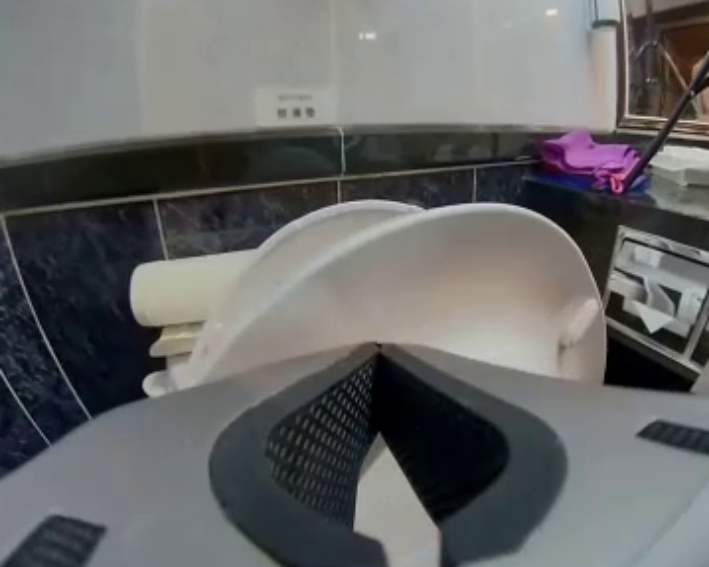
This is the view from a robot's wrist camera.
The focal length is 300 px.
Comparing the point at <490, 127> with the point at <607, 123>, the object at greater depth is the point at <607, 123>.
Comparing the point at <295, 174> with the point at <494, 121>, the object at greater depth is the point at <494, 121>.
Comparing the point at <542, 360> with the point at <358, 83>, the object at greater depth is the point at <358, 83>.
